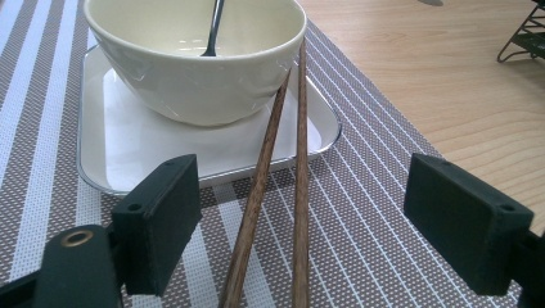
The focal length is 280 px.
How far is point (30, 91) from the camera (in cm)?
19.0
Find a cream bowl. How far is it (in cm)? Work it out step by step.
Position in the image: (205, 91)
Edges: (109, 62), (293, 62)
Apparent size = 293 - 109 = 184 px
Real size ≈ 9.7 cm
Distance from the camera = focal length * real size / apparent size = 280 * 9.7 / 184 = 14.8 cm
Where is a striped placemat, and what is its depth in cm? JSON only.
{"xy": [377, 267], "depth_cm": 14.0}
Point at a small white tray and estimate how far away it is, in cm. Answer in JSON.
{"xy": [129, 137], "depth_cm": 17.0}
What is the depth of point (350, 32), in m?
0.321
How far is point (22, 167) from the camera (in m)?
0.151
